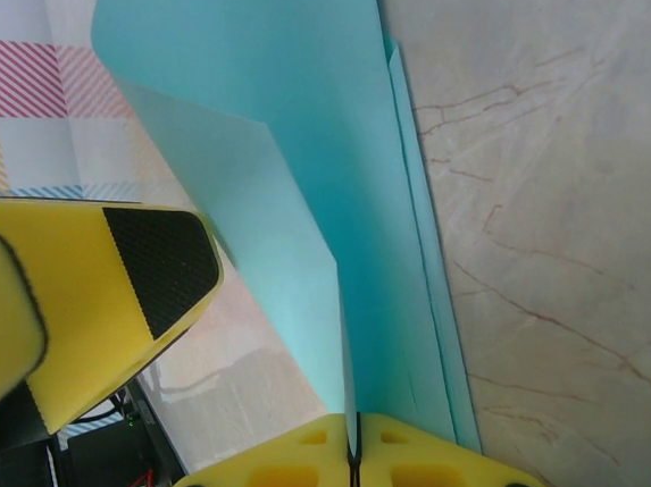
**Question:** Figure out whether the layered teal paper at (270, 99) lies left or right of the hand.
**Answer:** left

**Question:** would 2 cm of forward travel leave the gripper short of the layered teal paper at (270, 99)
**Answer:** yes

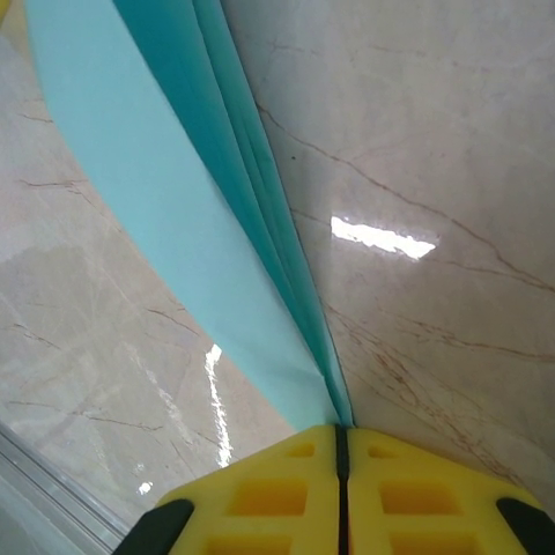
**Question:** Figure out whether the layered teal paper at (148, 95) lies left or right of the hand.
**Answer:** left

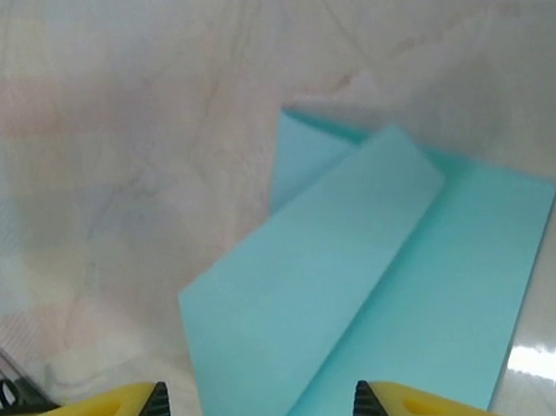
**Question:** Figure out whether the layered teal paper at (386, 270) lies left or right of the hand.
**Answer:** right

